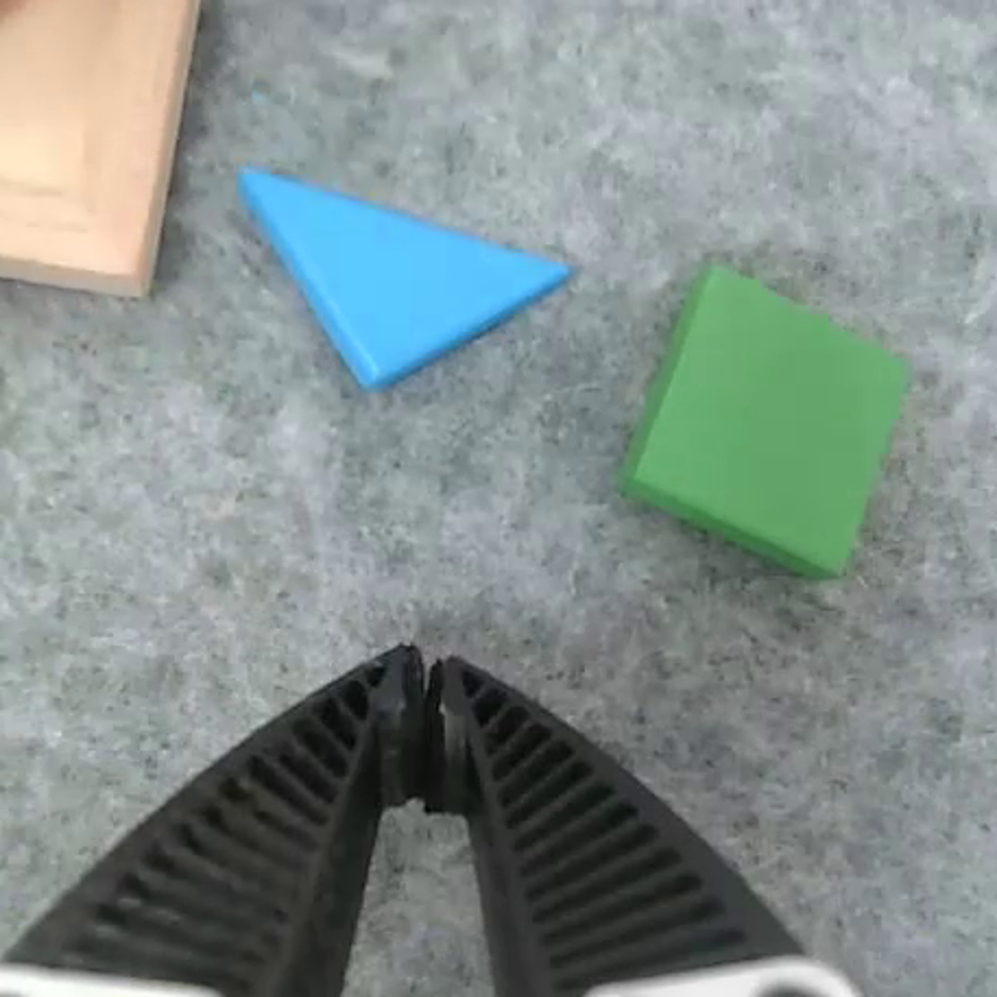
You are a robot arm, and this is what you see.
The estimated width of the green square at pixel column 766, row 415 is 1.4 in.
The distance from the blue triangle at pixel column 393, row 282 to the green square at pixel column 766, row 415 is 2.2 in.
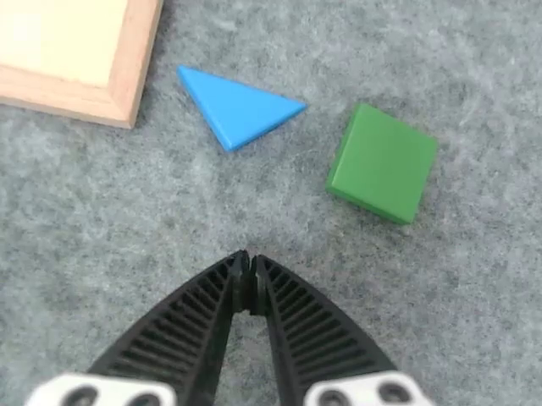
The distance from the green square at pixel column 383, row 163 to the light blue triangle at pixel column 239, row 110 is 2.3 in.
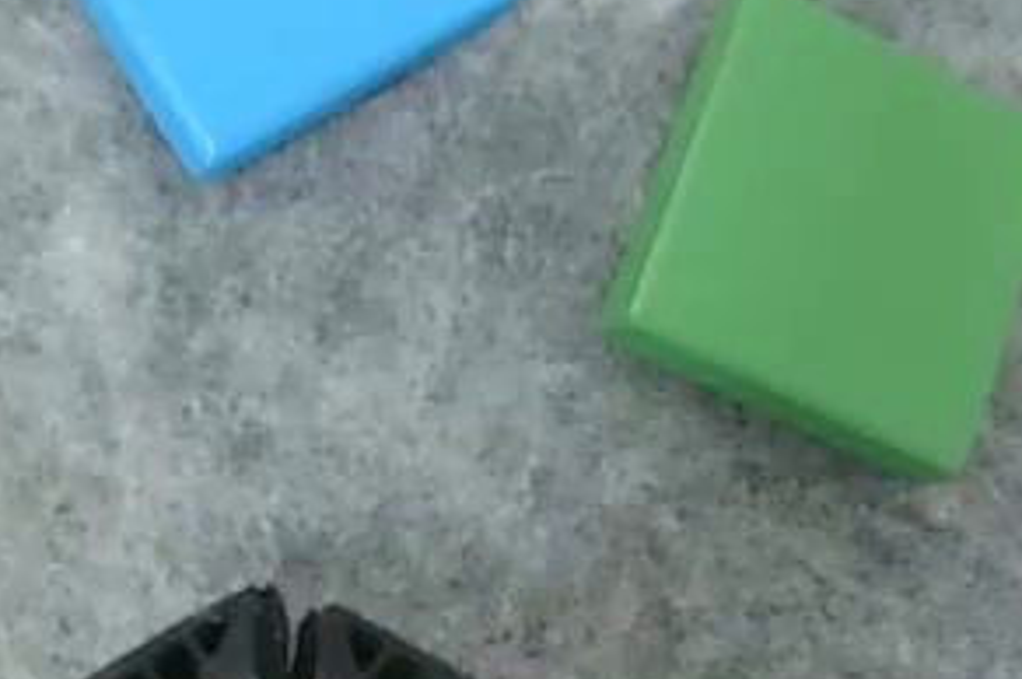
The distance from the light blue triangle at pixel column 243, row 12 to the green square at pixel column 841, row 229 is 2.2 in.
